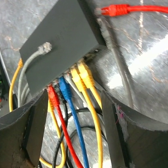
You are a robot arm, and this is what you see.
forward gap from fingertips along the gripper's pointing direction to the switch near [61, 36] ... 103 millimetres
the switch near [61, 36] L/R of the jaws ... left
